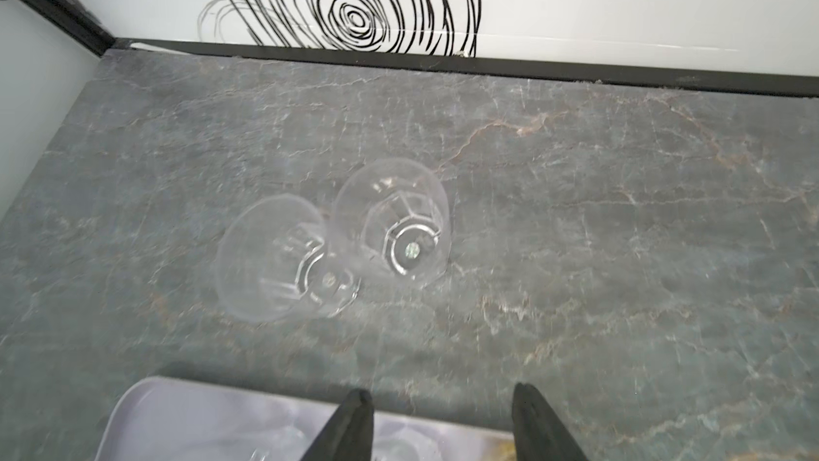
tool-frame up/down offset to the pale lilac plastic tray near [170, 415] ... 18.7 centimeters down
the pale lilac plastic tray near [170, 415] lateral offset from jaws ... 23.4 centimeters left
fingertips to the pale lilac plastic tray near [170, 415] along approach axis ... 12.2 centimeters
